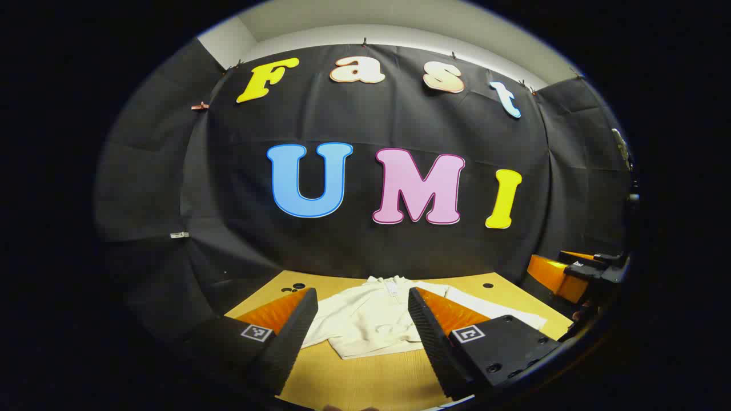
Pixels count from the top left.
How far away does the surface at column 481, row 223 sit from the point where this was shot, in millimeters? Tell me briefly.

That's 665mm.

I need the actual distance from the white garment at column 365, row 319 to the surface at column 289, row 81, not the on-screen one. Measure in millimeters. Tell me briefly.

About 1110mm, straight-line.

The surface at column 329, row 308 vs the white garment at column 365, row 319: is the first one nearer the camera?

No

Range to the surface at column 332, row 121, in millimeters? Tell me briefly.

627mm or so.

depth of the surface at column 289, row 81
Measure in millimeters. Tell me briefly.

Looks like 580mm.

What depth would a depth sensor at the camera report for the surface at column 356, row 204, in millimeters? Tell me briefly.

Depth: 680mm.

Give me the range from the camera to the surface at column 302, row 87. Measure in millimeters. Tell me briefly.

Estimated at 590mm.

please estimate depth for the surface at column 246, row 192
Measure in millimeters. Tell me briefly.

Estimated at 666mm.

